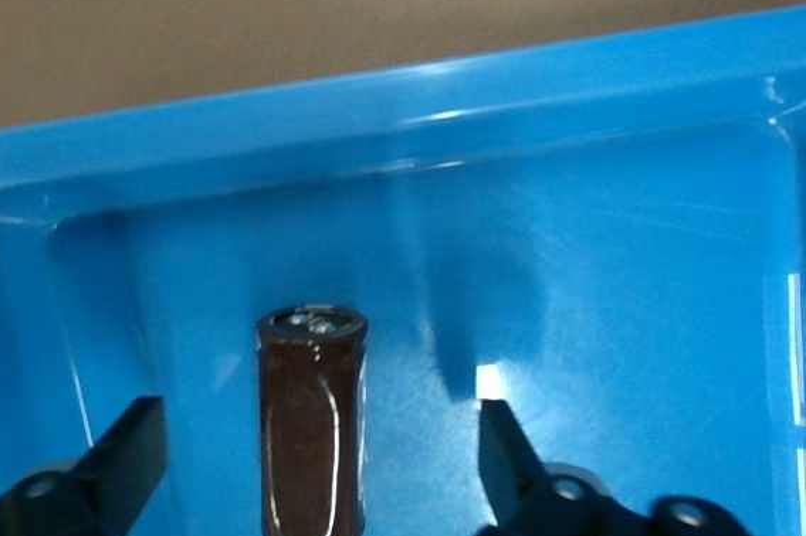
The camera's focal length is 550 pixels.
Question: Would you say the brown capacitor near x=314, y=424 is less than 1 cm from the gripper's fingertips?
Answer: no

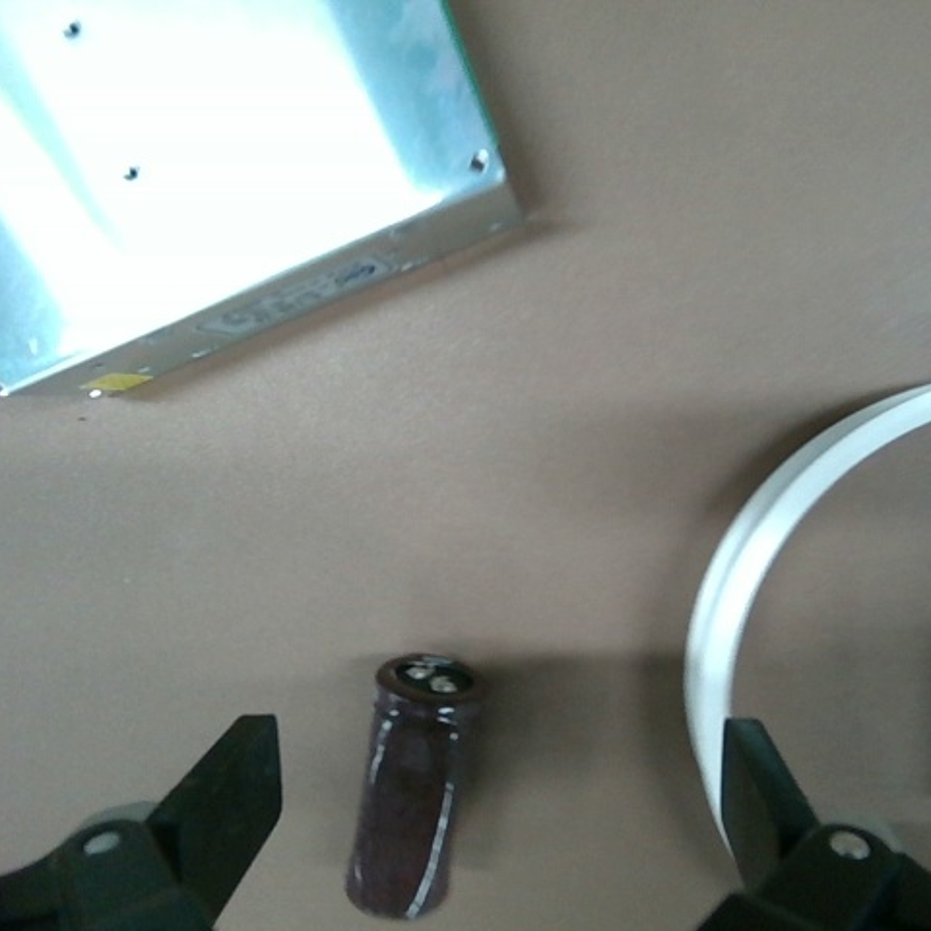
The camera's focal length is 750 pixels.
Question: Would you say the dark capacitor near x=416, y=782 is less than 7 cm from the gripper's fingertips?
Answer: yes

